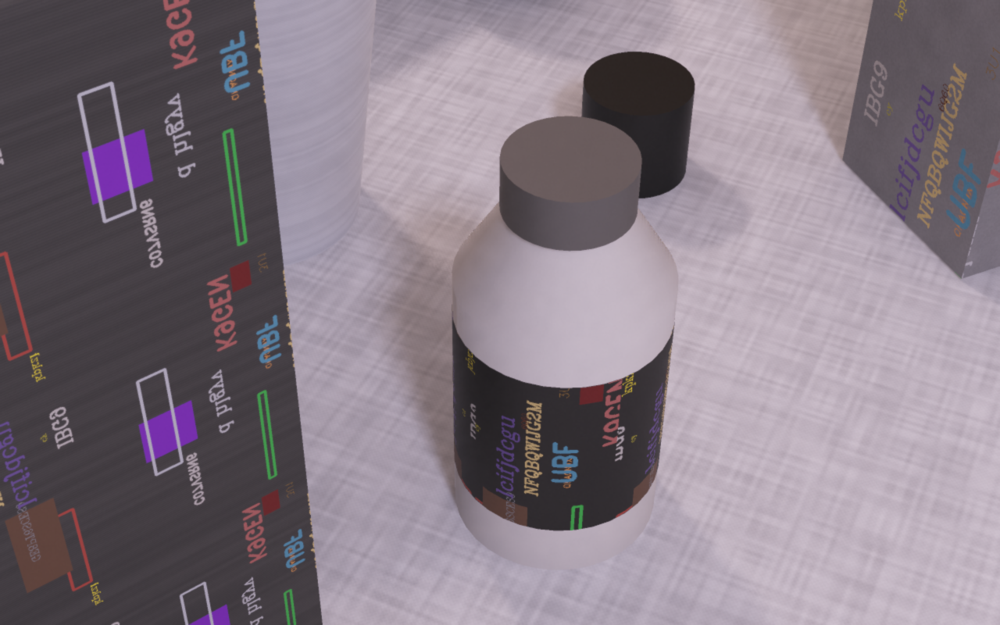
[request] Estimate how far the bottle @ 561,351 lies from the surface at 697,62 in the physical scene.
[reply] A string stretched from the surface at 697,62 to the bottle @ 561,351 would measure 239 millimetres.
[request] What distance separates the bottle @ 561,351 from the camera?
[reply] As far as I can tell, the bottle @ 561,351 is 343 millimetres from the camera.
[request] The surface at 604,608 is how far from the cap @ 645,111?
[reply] In the real scene, the cap @ 645,111 and the surface at 604,608 are separated by 162 millimetres, point to point.
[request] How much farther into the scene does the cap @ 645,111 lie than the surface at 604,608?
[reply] From the viewpoint, the cap @ 645,111 is farther than the surface at 604,608 by approximately 95 millimetres.
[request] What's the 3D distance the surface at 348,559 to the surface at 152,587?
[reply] The estimated distance from the surface at 152,587 to the surface at 348,559 is 78 millimetres.
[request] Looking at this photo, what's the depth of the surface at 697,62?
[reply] Seen from the camera, the surface at 697,62 lies at a depth of 555 millimetres.
